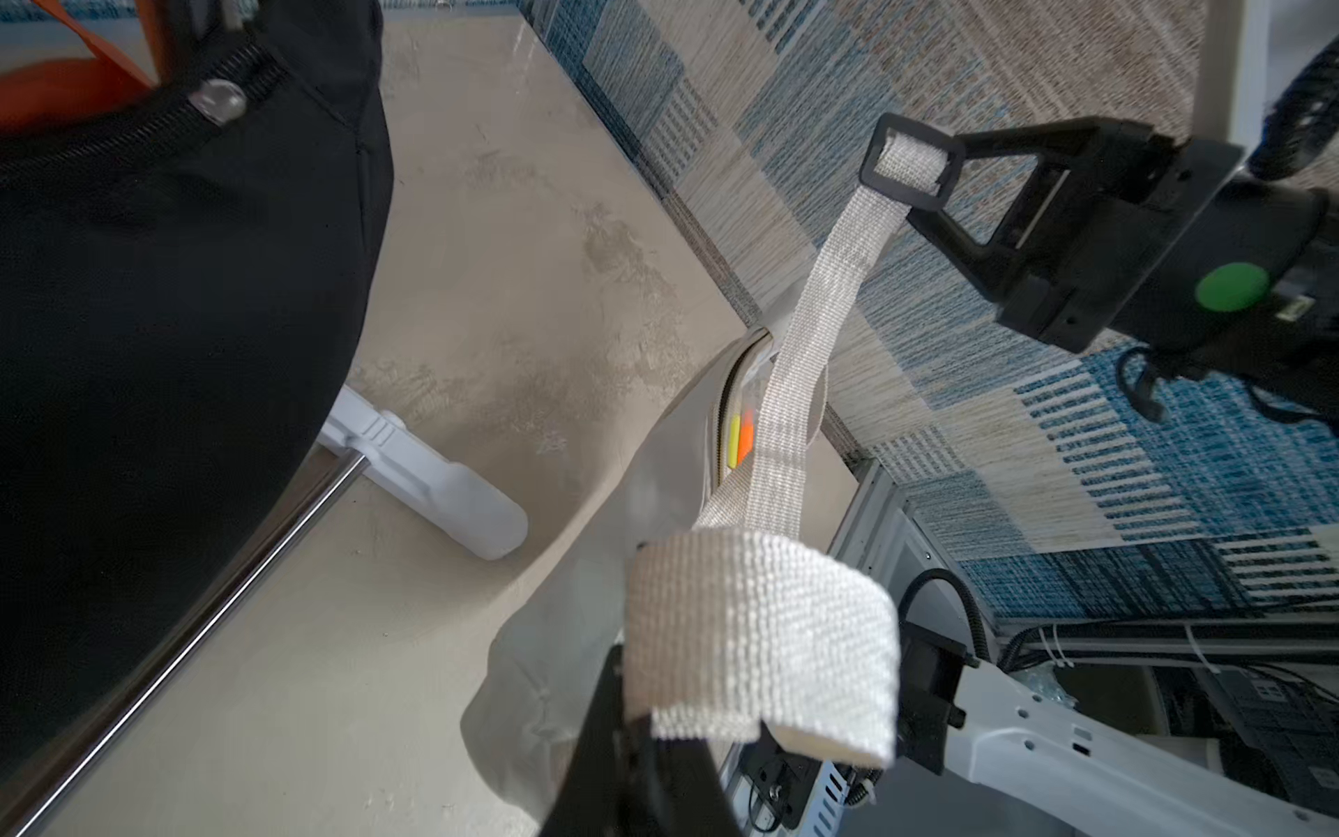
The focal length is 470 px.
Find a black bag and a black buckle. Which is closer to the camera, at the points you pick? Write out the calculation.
Black bag: pixel (192, 216), depth ≈ 14.7 cm
Black buckle: pixel (895, 123), depth ≈ 20.6 cm
Depths: 14.7 < 20.6
Answer: black bag
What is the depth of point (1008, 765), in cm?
30.7
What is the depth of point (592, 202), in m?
0.546
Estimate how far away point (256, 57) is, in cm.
13.5
